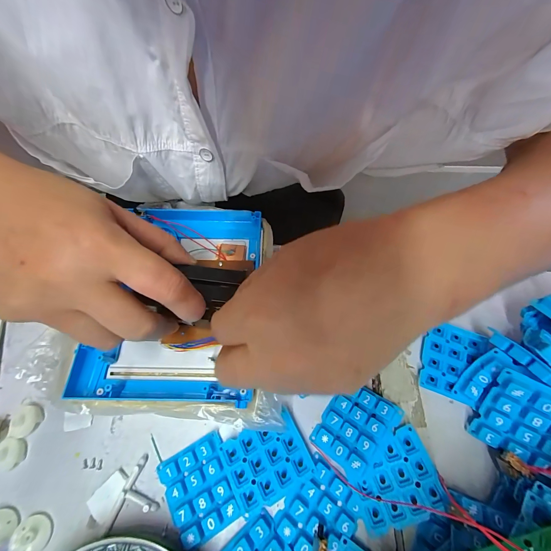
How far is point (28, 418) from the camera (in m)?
0.218
